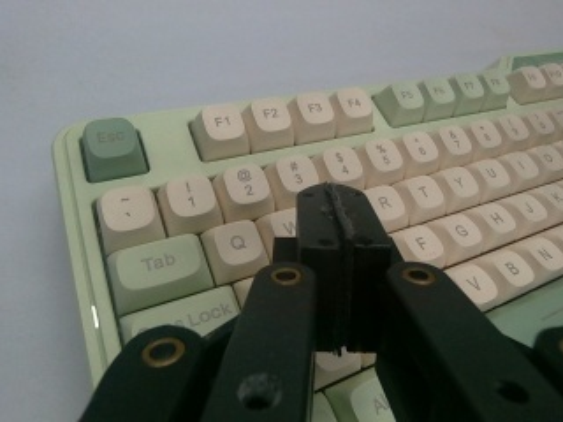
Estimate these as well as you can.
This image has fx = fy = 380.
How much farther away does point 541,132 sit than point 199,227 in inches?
2.3

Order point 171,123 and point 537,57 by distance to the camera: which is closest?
point 171,123

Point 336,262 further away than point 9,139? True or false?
False.

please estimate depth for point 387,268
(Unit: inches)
3.0

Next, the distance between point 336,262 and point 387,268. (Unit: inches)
0.4

